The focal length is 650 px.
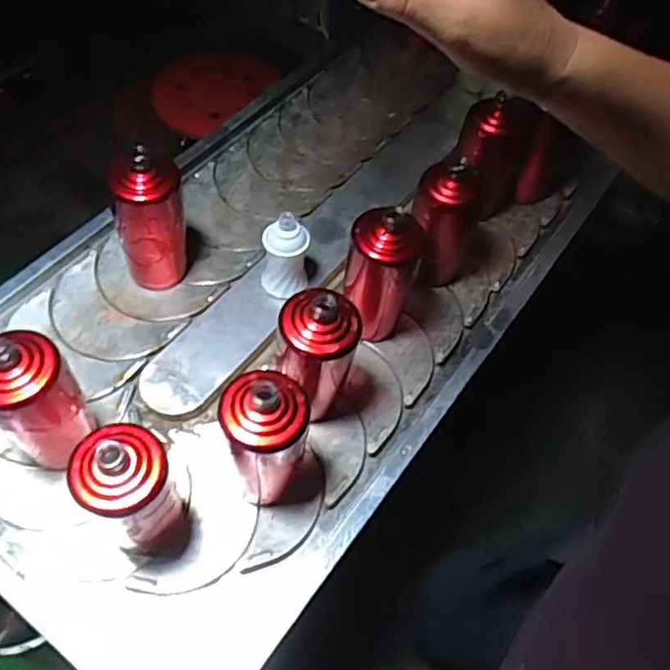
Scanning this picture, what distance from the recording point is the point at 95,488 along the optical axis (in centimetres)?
53.8

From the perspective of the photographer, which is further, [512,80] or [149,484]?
[149,484]

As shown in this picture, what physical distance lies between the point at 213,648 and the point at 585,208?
79.8cm

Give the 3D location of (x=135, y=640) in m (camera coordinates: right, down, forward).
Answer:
(-0.199, 0.305, 0.646)

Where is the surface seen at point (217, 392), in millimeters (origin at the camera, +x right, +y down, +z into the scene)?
(-141, 69, 782)

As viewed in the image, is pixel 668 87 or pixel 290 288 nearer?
pixel 668 87

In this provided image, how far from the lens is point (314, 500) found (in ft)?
2.40

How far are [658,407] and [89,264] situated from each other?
97.6 cm

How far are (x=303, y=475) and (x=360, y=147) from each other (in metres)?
0.58

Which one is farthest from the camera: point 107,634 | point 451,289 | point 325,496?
point 451,289

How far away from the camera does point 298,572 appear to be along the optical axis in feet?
2.24

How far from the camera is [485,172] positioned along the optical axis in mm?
792

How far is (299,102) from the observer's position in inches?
43.60

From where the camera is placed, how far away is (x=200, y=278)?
2.905 feet

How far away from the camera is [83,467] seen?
0.55 m

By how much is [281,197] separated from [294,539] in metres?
0.52

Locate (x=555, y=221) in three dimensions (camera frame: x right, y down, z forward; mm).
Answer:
(335, -173, 995)

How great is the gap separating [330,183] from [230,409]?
1.726 ft

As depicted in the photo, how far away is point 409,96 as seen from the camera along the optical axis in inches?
44.69

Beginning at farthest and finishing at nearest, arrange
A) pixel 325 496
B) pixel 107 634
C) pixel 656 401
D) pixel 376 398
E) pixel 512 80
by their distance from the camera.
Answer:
pixel 656 401 > pixel 376 398 > pixel 325 496 > pixel 107 634 > pixel 512 80

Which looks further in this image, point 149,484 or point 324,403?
point 324,403

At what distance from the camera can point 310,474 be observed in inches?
29.05

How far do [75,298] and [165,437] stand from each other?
224 mm
